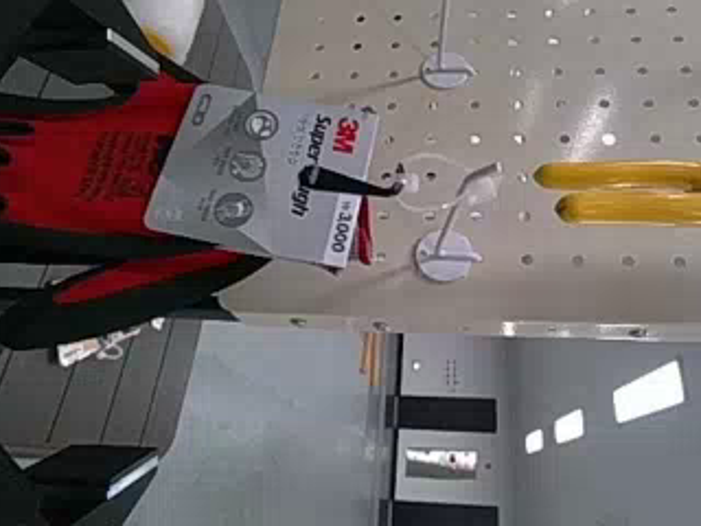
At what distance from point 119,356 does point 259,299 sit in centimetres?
42.5

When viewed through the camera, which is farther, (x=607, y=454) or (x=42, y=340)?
(x=607, y=454)

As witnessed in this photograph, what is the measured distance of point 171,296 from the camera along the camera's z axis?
8.45 inches

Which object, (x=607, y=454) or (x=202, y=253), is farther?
(x=607, y=454)

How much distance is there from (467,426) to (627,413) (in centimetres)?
136.0

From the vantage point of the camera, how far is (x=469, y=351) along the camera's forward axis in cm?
407.3

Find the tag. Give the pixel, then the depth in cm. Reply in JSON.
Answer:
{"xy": [270, 172], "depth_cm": 21.0}

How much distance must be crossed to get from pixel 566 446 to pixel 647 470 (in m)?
0.743

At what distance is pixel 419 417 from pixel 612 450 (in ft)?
5.057

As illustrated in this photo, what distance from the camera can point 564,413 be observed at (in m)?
3.367

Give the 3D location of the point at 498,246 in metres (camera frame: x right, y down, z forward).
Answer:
(0.089, -0.010, 0.277)

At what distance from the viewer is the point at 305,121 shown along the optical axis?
21.7cm

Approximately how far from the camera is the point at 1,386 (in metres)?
0.476

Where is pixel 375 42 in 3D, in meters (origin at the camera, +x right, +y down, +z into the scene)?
(0.020, -0.167, 0.358)

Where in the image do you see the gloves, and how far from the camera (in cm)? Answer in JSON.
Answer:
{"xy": [95, 187], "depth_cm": 21.4}

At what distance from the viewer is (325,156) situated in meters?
0.212

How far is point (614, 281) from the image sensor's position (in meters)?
0.257

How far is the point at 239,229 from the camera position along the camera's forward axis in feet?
0.661

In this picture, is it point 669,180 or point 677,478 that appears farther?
point 677,478
